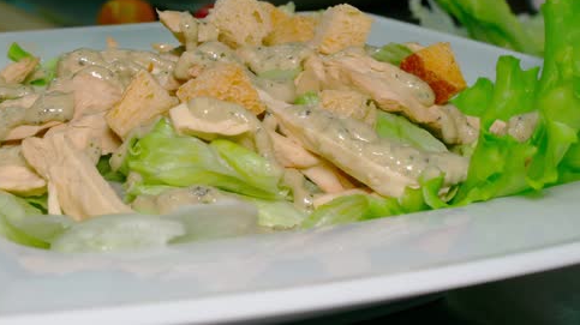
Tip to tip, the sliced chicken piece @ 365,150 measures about 6.7 centimetres.
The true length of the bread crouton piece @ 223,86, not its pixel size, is 2.4 centimetres.
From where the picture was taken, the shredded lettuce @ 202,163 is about 48.7 centimetres away.
